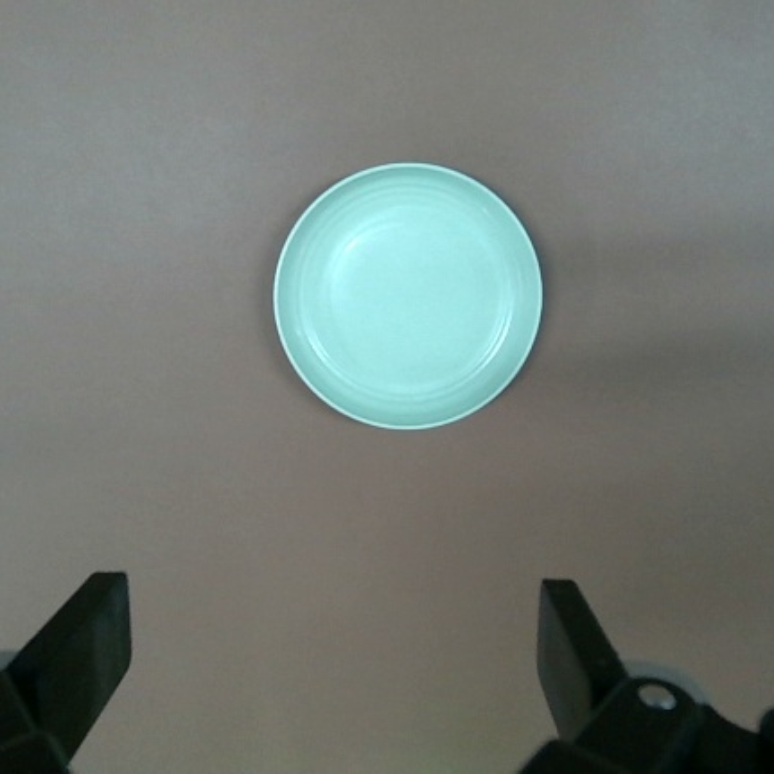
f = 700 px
To grasp the green plate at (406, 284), the jaws have to slide right.
The remaining forward travel before the fingers are even with the green plate is 38.3 cm.
In the wrist view, the vertical jog that puts the tool tip in line with the green plate is 8.0 cm up.
